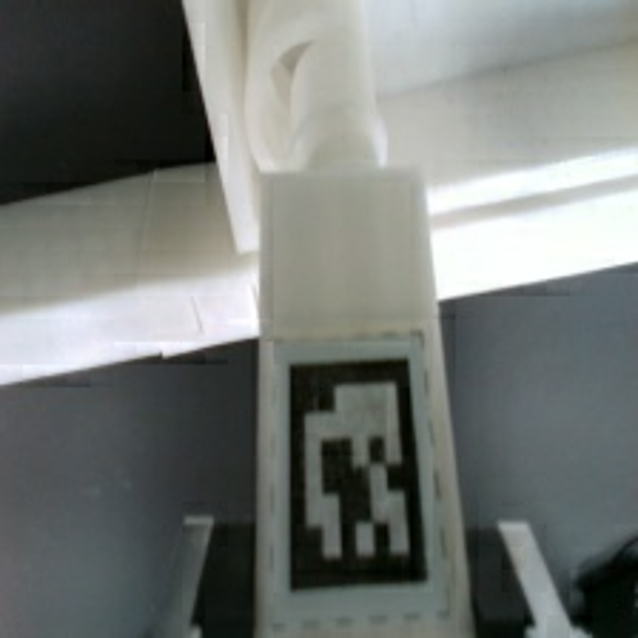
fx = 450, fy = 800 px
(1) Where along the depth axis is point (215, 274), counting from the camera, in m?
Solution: 0.143
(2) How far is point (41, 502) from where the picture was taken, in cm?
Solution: 26.6
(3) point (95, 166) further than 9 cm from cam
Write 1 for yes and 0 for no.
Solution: 1
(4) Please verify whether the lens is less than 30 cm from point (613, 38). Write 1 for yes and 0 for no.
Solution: 1
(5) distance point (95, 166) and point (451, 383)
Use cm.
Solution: 17.0
